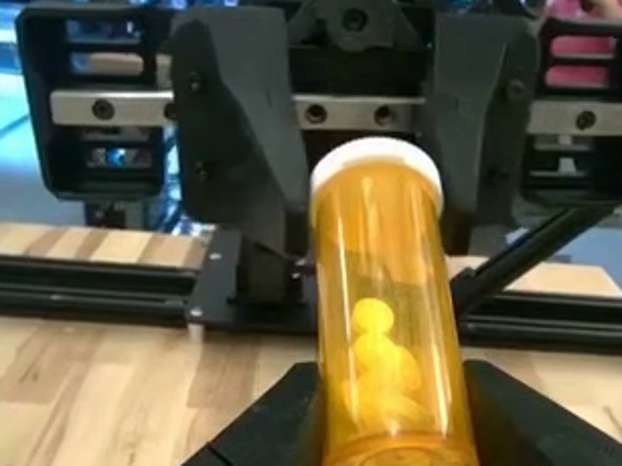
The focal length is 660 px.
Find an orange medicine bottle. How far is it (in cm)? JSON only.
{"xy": [400, 458], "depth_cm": 9.2}
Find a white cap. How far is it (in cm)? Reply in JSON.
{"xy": [365, 150], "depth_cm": 12.0}
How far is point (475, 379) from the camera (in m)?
0.099
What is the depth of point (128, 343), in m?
0.506
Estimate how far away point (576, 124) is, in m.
0.199
